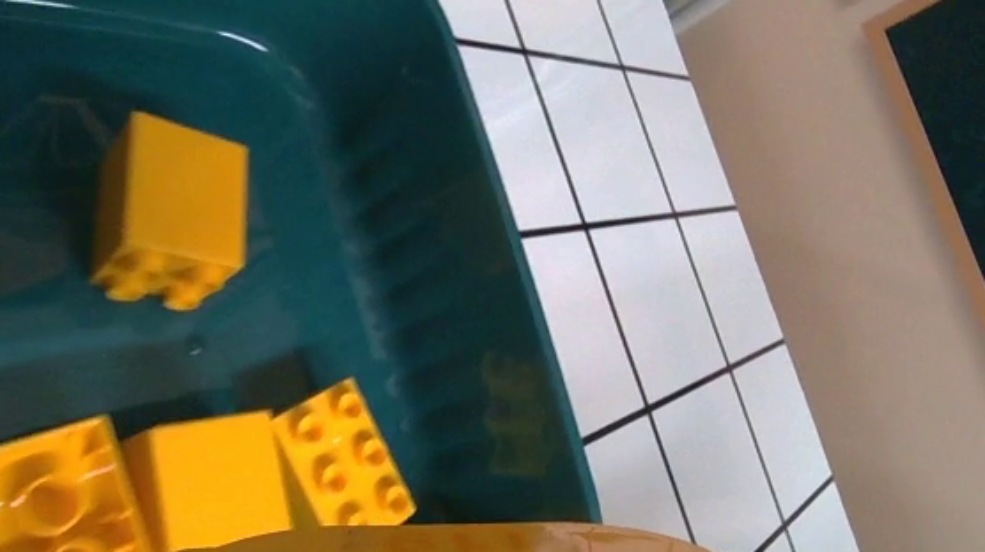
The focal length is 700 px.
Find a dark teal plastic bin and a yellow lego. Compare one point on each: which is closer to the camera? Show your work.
Dark teal plastic bin: pixel (284, 32), depth ≈ 24.3 cm
Yellow lego: pixel (170, 236), depth ≈ 18.0 cm
Depths: 18.0 < 24.3
Answer: yellow lego
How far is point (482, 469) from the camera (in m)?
0.232
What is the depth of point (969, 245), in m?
0.454
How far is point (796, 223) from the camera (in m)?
0.522
